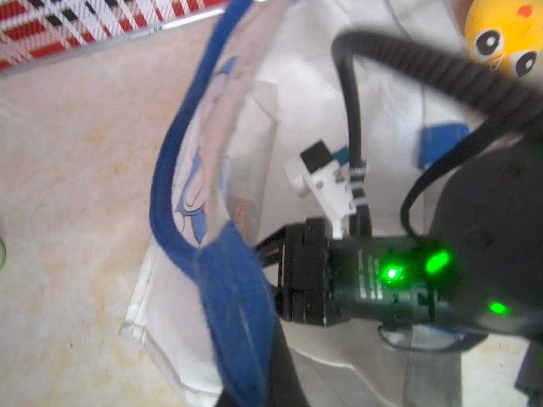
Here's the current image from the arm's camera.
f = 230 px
Which is nearer to the camera, would you say: pixel <128, 63> or pixel <68, 364>? Tell me briefly.
=> Of the two, pixel <128, 63> and pixel <68, 364>, the one nearest the camera is pixel <68, 364>.
Distance from camera to pixel <89, 55>: does it exceed 80cm? Answer yes or no.
=> No.
Report the point-to-point distance between pixel <67, 55> and pixel <380, 266>. Use cm. Tell me briefly.
=> distance from pixel <67, 55> to pixel <380, 266> is roughly 64.1cm
Check if pixel <67, 55> is closer to camera than pixel <501, 354>. Answer yes or no.
=> No.
Pixel <362, 277> — depth in cm? Tell me briefly.
=> Pixel <362, 277> is at a depth of 14.9cm.
Give the depth of pixel <380, 266> relative to the camera. Use cm. Tell me briefly.
=> Pixel <380, 266> sits 14.7cm from the camera.
I'm wondering how far pixel <501, 354> is from pixel <68, 364>. Use cm. Tell me briefly.
=> distance from pixel <68, 364> to pixel <501, 354> is roughly 59.5cm
